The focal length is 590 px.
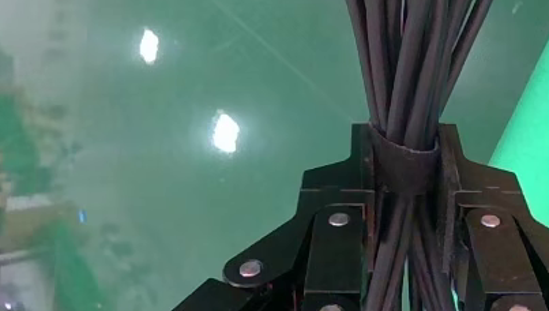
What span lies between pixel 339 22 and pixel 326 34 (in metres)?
0.023

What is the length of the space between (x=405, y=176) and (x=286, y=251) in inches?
1.74

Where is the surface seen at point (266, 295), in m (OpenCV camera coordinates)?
(-0.001, 0.025, 0.107)

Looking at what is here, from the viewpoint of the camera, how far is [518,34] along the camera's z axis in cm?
40.4

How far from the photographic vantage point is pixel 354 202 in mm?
130

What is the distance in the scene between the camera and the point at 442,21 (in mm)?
131

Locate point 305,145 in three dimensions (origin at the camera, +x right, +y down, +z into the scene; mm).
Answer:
(35, -11, 631)

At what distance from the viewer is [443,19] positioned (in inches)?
5.15

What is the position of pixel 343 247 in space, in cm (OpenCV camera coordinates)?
(1.3, 1.7, 11.2)

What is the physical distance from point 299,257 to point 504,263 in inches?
1.52

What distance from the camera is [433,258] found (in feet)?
0.487

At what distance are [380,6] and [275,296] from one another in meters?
0.072

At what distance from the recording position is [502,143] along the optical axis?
42.7cm

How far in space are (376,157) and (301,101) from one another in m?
0.480

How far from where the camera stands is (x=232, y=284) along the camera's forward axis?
0.108 m

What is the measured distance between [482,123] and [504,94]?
2.9cm

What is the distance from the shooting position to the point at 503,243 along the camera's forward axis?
0.109m

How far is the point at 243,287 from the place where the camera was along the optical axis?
0.107 metres
